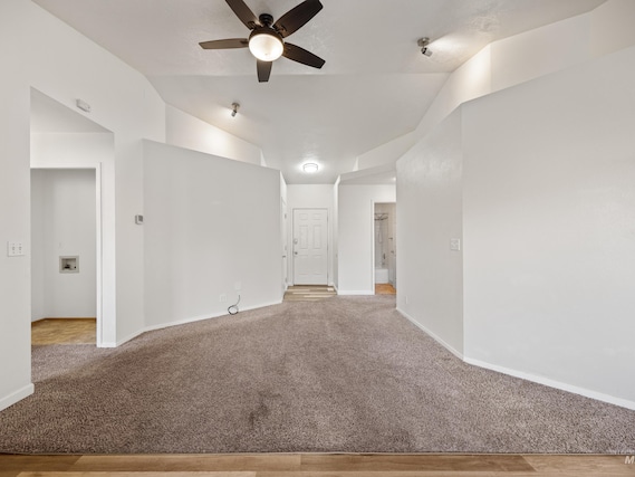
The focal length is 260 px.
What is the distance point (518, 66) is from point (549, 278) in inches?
81.1

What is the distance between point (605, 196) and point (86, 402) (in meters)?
4.02

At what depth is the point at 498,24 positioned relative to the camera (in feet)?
8.17

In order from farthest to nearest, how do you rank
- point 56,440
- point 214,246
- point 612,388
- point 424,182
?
point 214,246
point 424,182
point 612,388
point 56,440

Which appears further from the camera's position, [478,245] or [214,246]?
[214,246]

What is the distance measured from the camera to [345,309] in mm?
4521

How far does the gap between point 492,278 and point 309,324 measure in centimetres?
227

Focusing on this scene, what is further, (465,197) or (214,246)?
(214,246)

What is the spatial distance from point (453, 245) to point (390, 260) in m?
4.83

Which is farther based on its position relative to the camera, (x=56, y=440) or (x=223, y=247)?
(x=223, y=247)

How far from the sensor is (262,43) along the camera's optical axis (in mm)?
2135

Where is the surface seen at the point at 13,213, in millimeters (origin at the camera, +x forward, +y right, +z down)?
(1820, -2193, -177)

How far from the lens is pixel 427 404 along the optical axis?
6.12 ft

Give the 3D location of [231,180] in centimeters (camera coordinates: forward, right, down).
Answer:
(415, -138, -92)

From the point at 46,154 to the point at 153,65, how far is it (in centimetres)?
151

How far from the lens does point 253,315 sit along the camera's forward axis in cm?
407

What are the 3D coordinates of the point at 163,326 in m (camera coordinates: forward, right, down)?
(3.42, -2.05, 1.17)

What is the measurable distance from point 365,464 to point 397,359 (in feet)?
4.38

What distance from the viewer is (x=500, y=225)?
2.41 m

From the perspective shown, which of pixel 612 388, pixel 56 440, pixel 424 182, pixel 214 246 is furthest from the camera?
pixel 214 246

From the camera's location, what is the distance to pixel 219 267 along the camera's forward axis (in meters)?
4.03

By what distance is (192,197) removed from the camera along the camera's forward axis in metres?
3.70

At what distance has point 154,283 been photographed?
3.36 metres
